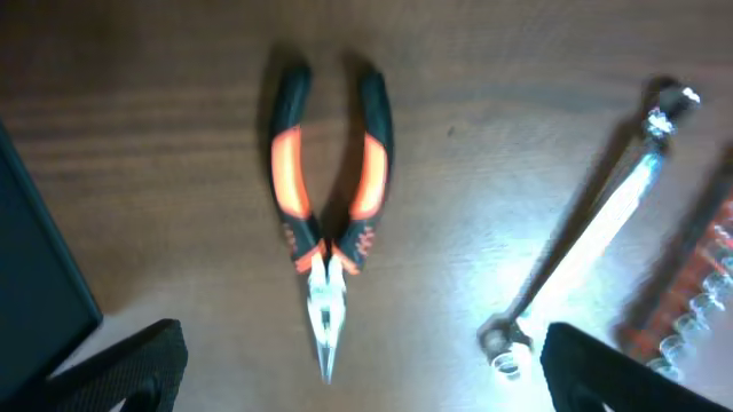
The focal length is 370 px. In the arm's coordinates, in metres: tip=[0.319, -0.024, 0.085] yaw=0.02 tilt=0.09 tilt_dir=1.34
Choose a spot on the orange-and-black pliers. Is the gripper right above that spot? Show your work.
Orange-and-black pliers: pixel (322, 256)
Where the gripper would land: (360, 224)
Error right in the image ≈ -0.017 m
Error up in the image ≈ -0.020 m
Image right, in the arm's axes = (cos(yaw), sin(yaw)) = (cos(0.02), sin(0.02)) = (1.000, 0.020)
Image up, in the arm's axes = (-sin(yaw), cos(yaw)) = (-0.020, 1.000)
Move = error right * image right + error up * image up = -0.017 * (1.000, 0.020) + (-0.020) * (-0.020, 1.000) = (-0.017, -0.020) m
Goal = tip + move = (0.319, -0.024) + (-0.017, -0.020) = (0.302, -0.044) m
Length of the move = sqrt((-0.017)^2 + (-0.020)^2) = 0.026 m
Lined up (within 0.02 m)? 0.026 >= 0.02, so no
